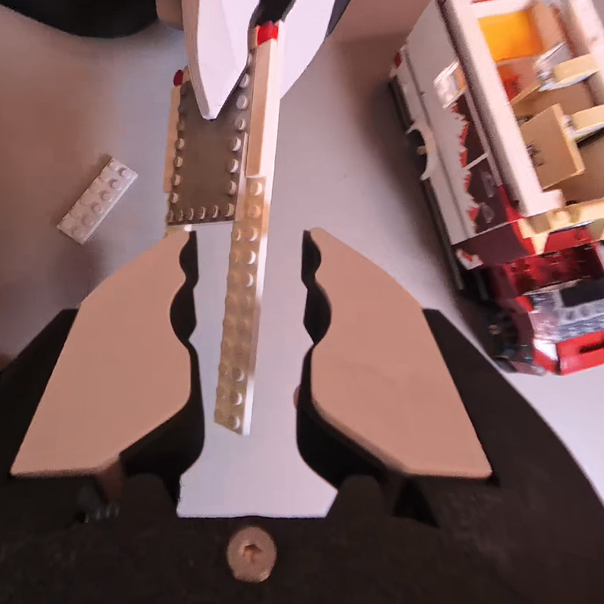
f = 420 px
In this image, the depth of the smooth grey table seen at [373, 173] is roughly 24 centimeters.
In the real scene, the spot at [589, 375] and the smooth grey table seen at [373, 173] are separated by 16 centimeters, point to point.
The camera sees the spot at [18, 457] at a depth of 6 centimeters.
